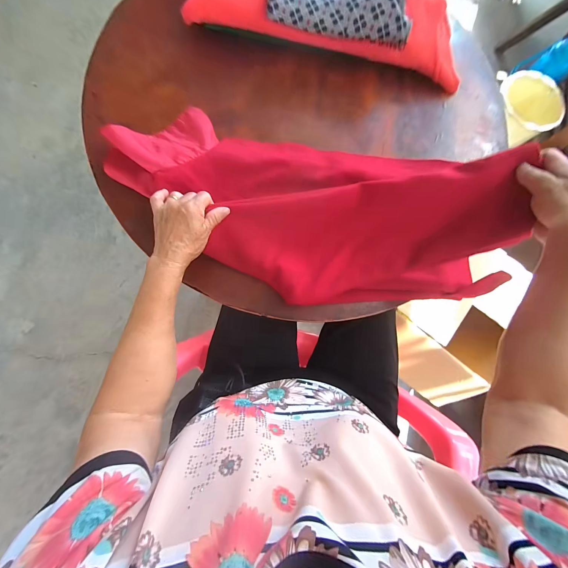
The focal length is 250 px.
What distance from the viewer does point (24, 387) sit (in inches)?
34.54

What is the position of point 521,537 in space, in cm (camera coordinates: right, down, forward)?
(16.7, 17.8, 17.6)

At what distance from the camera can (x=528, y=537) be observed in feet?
0.577

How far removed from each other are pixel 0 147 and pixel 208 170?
4.157ft

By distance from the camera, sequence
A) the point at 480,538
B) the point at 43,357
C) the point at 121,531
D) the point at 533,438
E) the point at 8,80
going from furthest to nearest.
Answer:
the point at 8,80, the point at 43,357, the point at 533,438, the point at 480,538, the point at 121,531

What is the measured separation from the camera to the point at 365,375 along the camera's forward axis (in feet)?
1.523

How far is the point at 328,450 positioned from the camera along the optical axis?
0.238m

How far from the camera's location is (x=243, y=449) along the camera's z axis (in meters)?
0.228

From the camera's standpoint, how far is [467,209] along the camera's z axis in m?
0.349

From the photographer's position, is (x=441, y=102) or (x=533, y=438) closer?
(x=533, y=438)

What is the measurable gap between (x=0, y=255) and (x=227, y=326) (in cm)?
105.7

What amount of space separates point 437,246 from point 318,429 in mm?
309

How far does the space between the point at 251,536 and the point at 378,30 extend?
0.718 metres

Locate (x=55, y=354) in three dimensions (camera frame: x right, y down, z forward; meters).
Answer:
(-0.832, 0.256, 0.918)

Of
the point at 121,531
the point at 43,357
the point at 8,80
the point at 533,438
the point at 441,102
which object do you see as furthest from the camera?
the point at 8,80

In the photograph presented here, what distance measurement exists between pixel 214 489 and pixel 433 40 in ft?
2.593

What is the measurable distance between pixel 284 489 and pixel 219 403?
13.0cm

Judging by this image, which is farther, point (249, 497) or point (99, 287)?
point (99, 287)

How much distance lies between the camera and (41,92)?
1.114 metres

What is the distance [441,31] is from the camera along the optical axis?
504 millimetres

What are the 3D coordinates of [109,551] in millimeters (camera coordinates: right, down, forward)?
(-109, 168, 157)

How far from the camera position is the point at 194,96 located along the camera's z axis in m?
0.481

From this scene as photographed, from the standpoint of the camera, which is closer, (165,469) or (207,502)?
(207,502)
